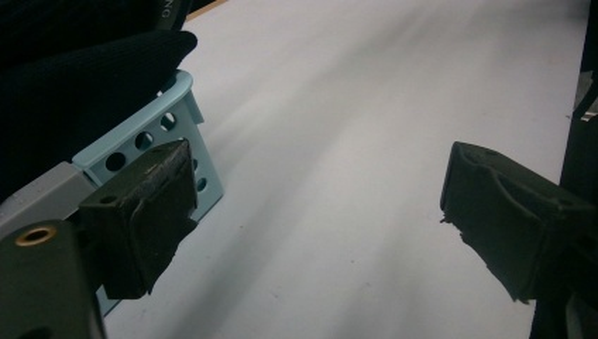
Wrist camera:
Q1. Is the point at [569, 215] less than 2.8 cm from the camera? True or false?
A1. false

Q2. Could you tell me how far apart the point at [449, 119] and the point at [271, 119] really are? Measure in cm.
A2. 13.7

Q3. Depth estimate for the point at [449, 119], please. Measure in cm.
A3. 22.1

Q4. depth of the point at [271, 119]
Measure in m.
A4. 0.258

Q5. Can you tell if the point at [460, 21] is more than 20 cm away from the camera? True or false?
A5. true

